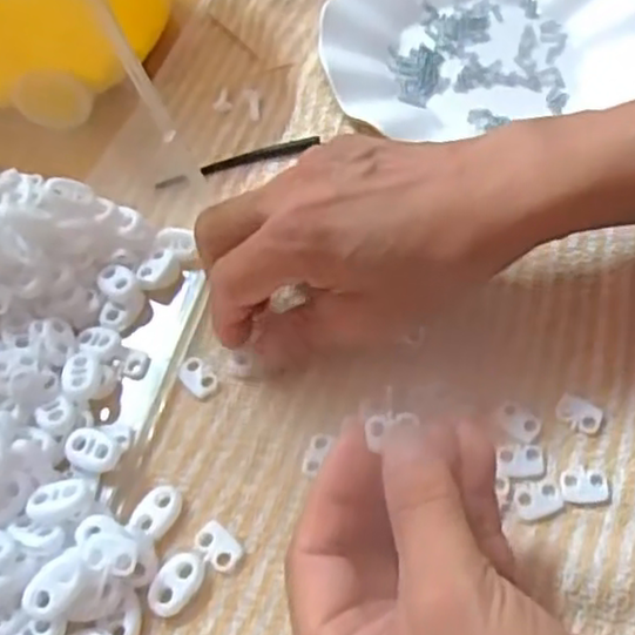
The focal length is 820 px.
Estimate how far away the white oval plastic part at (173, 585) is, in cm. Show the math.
Opposite edges: (196, 552), (157, 617)
Actual size ≈ 2.8 cm
Apparent size = sqrt((196 - 157)^2 + (617 - 552)^2) = 76 px
Depth = focal length * actual size / apparent size = 820 * 2.8 / 76 = 30.2 cm
